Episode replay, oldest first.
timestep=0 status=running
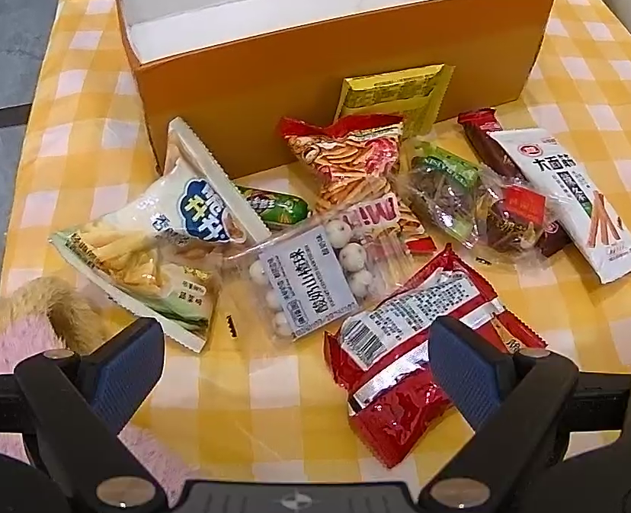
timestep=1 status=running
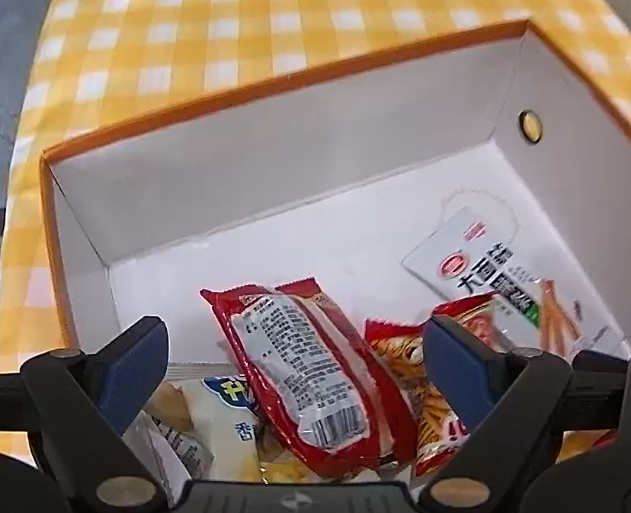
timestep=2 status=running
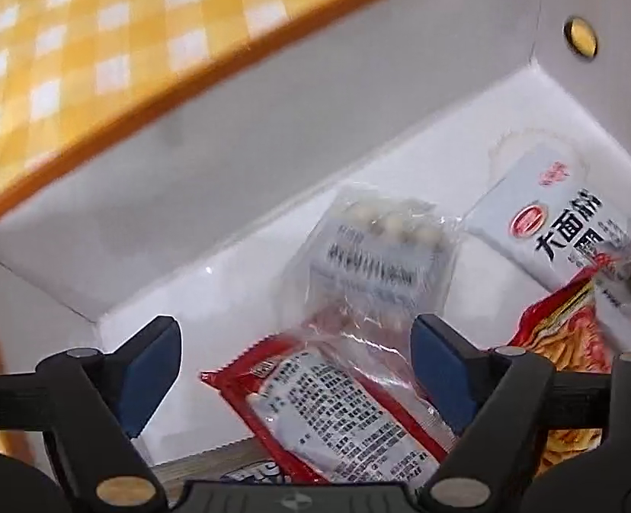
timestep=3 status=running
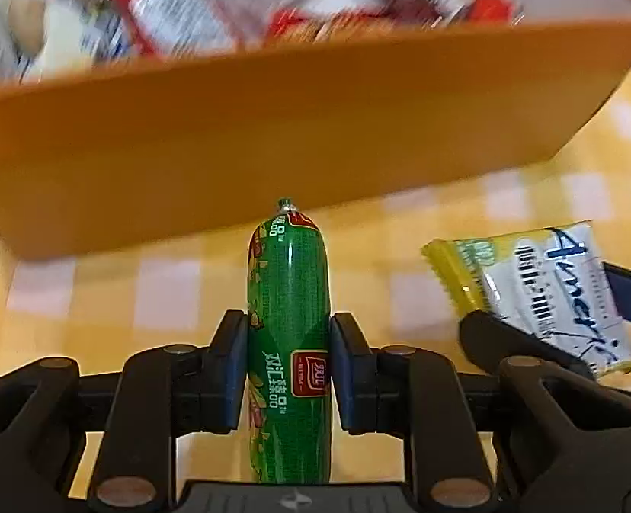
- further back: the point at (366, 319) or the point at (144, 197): point at (366, 319)
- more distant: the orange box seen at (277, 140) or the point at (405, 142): point at (405, 142)
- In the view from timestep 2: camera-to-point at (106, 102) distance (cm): 34
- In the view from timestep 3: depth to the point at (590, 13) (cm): 25
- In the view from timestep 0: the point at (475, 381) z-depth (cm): 12
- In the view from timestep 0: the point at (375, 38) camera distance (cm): 32
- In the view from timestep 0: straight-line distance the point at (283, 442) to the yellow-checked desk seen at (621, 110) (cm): 38
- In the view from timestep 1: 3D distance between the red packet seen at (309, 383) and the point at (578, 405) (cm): 17
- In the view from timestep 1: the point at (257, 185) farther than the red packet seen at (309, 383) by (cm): 8
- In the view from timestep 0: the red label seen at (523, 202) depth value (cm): 33
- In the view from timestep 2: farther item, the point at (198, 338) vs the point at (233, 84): point at (198, 338)
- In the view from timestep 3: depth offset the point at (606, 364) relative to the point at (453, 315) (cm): -7
